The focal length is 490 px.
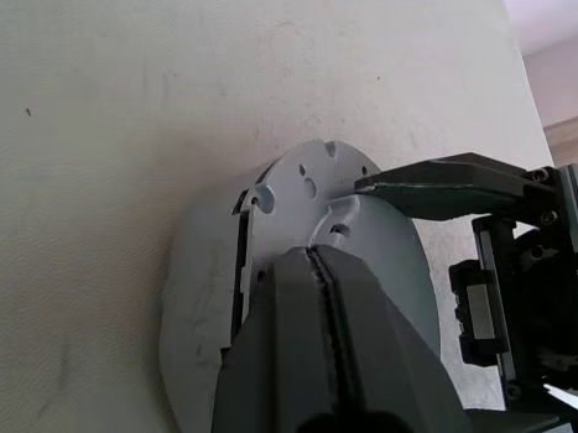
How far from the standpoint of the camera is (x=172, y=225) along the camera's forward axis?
5.18 inches

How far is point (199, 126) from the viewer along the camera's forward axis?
15.0 centimetres

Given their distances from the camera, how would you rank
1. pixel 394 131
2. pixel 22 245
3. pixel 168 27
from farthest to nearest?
pixel 394 131
pixel 168 27
pixel 22 245

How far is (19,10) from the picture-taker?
11.1cm

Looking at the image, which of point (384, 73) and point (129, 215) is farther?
point (384, 73)

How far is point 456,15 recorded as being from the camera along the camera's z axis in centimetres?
40.6

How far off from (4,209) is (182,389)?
0.182 feet

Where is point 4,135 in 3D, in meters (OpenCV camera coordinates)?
(-0.062, -0.018, 0.102)

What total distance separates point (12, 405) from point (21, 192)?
4.4 centimetres

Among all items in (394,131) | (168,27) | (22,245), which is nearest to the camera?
(22,245)

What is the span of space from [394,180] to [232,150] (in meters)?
0.052

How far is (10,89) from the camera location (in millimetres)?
105

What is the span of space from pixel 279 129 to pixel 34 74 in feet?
0.293

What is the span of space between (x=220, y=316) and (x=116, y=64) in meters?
0.077

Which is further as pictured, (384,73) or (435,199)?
(384,73)

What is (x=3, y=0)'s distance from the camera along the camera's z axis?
10.9cm

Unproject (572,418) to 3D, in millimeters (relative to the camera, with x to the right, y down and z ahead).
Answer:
(81, 58, 145)

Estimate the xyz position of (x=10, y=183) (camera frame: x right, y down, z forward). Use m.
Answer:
(-0.060, -0.007, 0.101)

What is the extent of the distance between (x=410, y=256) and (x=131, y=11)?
11.1 cm

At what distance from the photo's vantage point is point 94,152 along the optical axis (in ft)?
0.388

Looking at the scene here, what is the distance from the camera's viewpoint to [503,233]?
0.177 m

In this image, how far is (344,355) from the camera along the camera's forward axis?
6.4cm

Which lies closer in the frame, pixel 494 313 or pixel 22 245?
pixel 22 245
